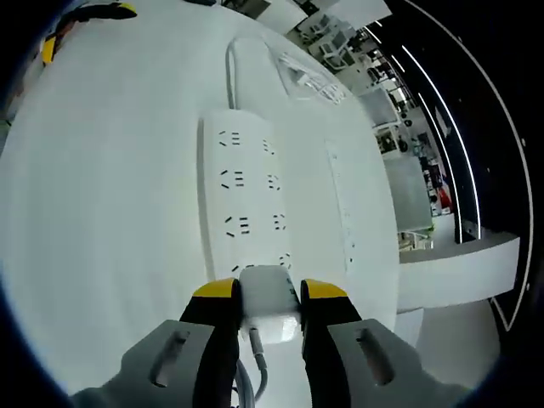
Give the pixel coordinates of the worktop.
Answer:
[110,212]

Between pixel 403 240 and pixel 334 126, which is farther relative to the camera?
pixel 403 240

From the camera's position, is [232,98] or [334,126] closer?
[232,98]

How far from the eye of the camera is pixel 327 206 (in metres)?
0.307

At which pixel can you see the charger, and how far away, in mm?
(269, 295), 89 mm

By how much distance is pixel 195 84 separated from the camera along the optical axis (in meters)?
0.180

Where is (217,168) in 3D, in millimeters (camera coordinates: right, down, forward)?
(-50, -31, 160)

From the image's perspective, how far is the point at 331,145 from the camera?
375mm

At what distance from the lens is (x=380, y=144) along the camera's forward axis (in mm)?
2473

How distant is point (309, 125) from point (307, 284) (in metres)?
0.315

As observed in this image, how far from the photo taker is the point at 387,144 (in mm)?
2427

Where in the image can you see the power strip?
(246, 201)

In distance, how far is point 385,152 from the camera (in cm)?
244.2

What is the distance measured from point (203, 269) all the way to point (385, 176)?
0.835 metres

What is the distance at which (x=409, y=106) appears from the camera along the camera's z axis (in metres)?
2.832

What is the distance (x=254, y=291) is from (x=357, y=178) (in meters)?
0.434

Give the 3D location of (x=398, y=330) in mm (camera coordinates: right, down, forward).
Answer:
(778, 782, 672)

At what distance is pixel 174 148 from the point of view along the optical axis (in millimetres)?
155

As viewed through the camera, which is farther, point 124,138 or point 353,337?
point 124,138

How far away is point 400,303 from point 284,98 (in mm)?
2832
